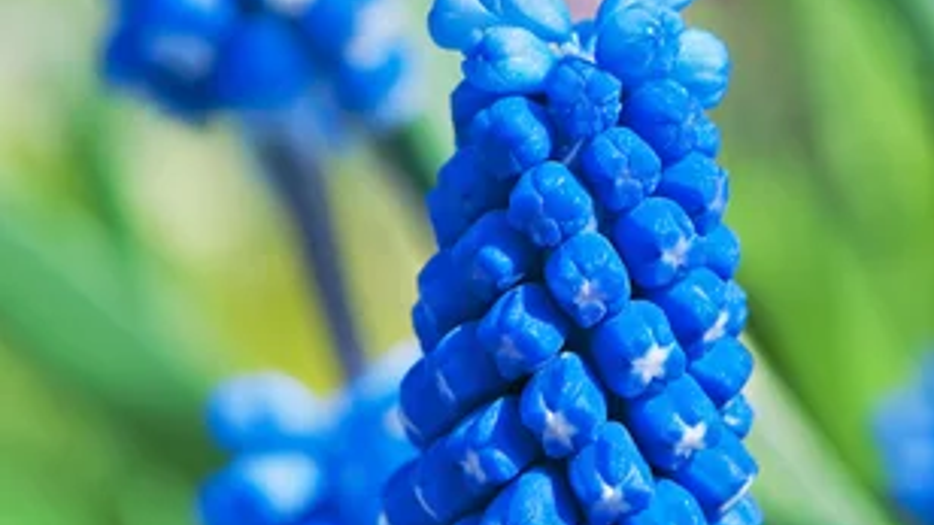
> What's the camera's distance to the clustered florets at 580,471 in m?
0.171 m
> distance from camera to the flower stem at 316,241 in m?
0.254 m
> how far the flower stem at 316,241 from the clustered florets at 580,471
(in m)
0.088 m
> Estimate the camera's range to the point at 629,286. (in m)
0.170 m
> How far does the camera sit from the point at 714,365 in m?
0.172 m
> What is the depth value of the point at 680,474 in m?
0.174 m
